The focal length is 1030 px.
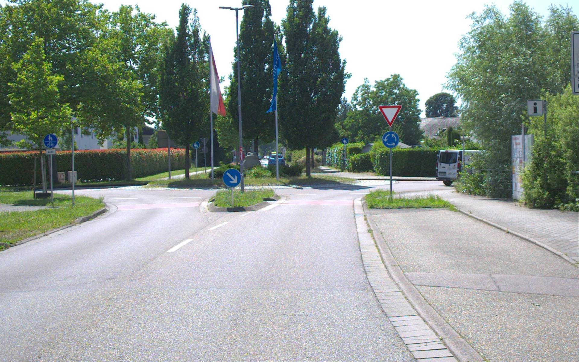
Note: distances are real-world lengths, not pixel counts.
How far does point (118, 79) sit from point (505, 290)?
2195 inches

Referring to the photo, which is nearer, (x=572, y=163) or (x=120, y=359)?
(x=120, y=359)

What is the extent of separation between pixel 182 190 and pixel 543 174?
2701cm

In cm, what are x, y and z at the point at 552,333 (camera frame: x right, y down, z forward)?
(236, 139, 922)

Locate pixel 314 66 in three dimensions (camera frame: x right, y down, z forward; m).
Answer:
(1.50, -6.06, 56.72)

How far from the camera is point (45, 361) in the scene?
7.99 meters

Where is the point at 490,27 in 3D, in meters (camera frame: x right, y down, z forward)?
(7.10, -5.22, 36.22)

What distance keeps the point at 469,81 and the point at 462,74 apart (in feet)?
1.25

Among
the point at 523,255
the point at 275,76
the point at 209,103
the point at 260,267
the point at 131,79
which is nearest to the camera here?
the point at 260,267

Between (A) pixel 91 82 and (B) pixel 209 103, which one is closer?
(B) pixel 209 103

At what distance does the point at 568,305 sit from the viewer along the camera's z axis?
36.6 ft

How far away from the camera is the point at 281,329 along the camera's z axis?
30.9 ft

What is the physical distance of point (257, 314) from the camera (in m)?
10.3

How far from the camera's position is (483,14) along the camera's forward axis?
120 feet

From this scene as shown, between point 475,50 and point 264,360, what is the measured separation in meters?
29.6

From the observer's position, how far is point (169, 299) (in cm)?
1132

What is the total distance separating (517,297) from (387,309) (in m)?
1.75

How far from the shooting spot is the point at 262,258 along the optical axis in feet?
53.6

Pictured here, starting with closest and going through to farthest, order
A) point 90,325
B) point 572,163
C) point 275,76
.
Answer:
point 90,325
point 572,163
point 275,76

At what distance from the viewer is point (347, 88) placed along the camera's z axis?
5733 cm

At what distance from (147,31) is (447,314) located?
65.4 meters

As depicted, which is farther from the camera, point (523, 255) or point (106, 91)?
point (106, 91)

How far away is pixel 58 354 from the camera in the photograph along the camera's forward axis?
823cm
